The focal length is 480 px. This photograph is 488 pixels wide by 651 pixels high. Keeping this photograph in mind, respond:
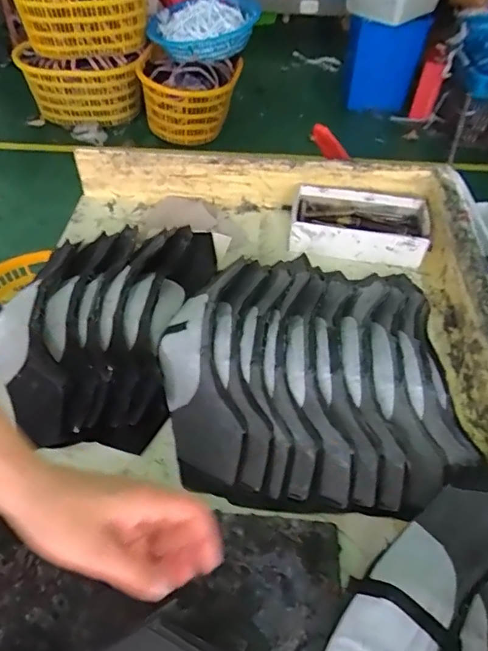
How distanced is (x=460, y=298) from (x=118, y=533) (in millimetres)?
492

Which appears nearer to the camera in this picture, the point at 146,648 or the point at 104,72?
the point at 146,648

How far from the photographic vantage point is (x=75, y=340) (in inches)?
20.66

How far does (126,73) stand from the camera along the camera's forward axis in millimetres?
2224

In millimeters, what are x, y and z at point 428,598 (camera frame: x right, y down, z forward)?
(138, 204, 360)

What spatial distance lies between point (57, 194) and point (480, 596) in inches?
77.27

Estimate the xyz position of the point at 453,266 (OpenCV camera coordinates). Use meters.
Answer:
(0.269, -0.076, 0.619)

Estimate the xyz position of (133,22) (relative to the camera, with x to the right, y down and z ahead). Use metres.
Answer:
(-0.497, -1.365, 2.171)

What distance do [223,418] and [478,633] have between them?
27.1cm

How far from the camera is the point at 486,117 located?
2.383 meters

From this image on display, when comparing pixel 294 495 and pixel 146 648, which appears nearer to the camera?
pixel 146 648

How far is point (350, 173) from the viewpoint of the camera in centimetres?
70.8

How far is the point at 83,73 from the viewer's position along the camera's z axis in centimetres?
221.3

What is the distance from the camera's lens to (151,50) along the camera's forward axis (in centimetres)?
233.3

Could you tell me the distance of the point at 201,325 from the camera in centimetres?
51.5

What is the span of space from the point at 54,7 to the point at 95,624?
2395 mm

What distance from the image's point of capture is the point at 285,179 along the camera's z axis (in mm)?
715

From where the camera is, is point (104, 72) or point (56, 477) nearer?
point (56, 477)

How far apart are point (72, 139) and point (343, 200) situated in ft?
6.974

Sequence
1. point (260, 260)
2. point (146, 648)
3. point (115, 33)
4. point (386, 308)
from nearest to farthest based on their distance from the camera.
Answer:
point (146, 648) < point (386, 308) < point (260, 260) < point (115, 33)

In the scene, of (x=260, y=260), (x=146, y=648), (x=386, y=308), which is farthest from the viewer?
(x=260, y=260)

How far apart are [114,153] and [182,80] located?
1818mm

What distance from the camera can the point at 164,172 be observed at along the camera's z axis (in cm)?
72.7
